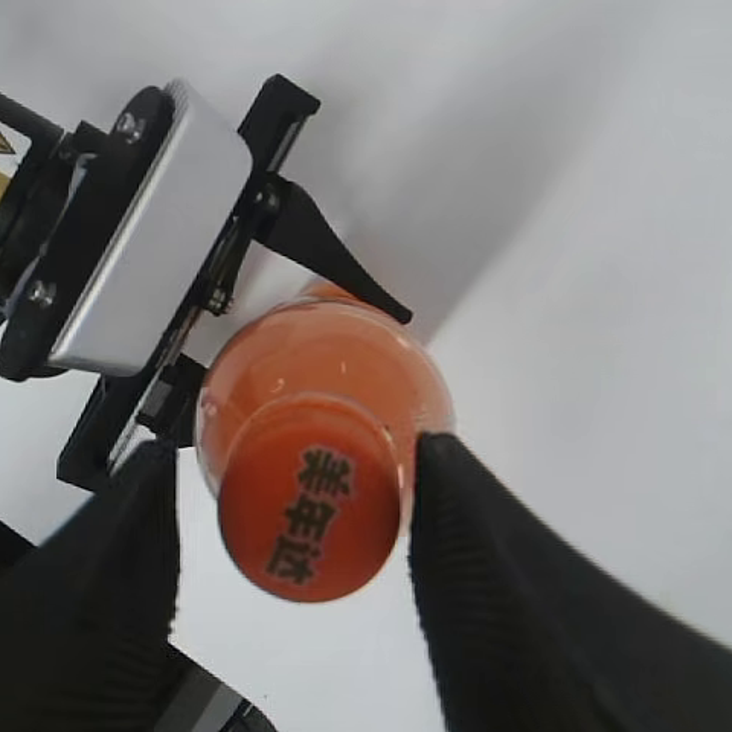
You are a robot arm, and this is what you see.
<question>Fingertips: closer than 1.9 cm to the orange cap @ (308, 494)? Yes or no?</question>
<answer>yes</answer>
